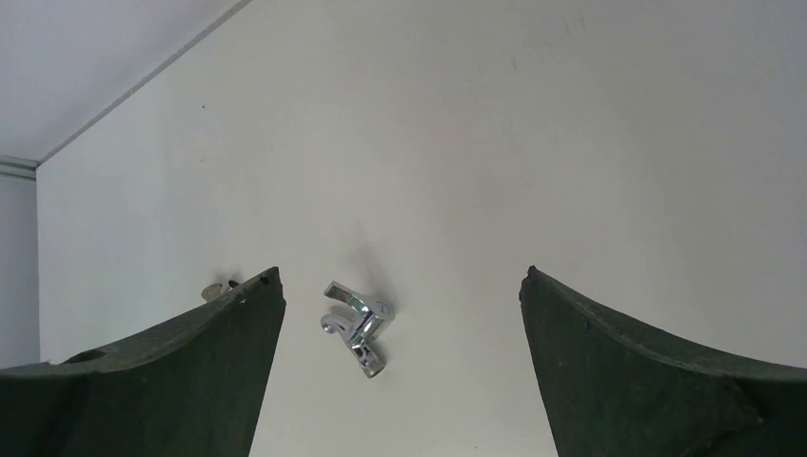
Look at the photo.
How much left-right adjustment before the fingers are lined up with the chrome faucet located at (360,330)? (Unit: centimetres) 4.1 centimetres to the left, roughly.
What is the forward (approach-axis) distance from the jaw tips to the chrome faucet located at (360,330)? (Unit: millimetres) 82 millimetres.
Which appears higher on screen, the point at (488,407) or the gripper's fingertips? In the picture, the gripper's fingertips appear higher than the point at (488,407).
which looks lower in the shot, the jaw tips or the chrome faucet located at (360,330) In the shot, the chrome faucet located at (360,330) appears lower than the jaw tips.
